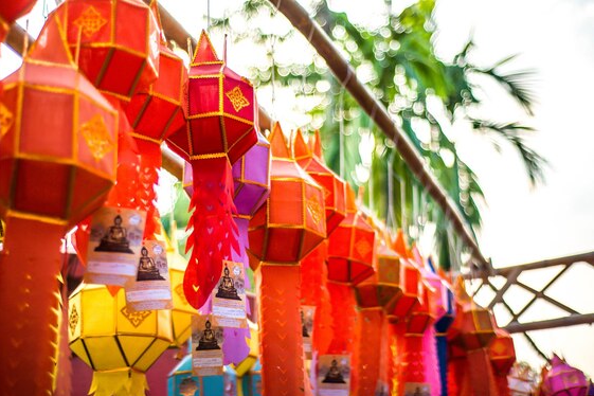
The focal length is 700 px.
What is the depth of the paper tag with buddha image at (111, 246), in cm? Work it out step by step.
Edges: (120, 207), (109, 285)
True size ≈ 15.7 cm
Size in pixels = √((120 - 109)² + (285 - 207)²) = 79 px
Depth = focal length · true size / size in pixels = 700 · 15.7 / 79 = 139.1 cm
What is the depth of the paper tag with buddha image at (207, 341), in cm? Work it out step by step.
Edges: (203, 315), (206, 375)
True size ≈ 15.8 cm
Size in pixels = √((206 - 203)² + (375 - 315)²) = 60 px
Depth = focal length · true size / size in pixels = 700 · 15.8 / 60 = 184.3 cm
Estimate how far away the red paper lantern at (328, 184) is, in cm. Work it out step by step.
Edges: (298, 129), (338, 225)
True size ≈ 34.3 cm
Size in pixels = √((338 - 298)² + (225 - 129)²) = 104 px
Depth = focal length · true size / size in pixels = 700 · 34.3 / 104 = 230.9 cm
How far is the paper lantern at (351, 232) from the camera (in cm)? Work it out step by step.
Edges: (349, 186), (342, 284)
True size ≈ 34.2 cm
Size in pixels = √((349 - 342)² + (284 - 186)²) = 98 px
Depth = focal length · true size / size in pixels = 700 · 34.2 / 98 = 244.3 cm
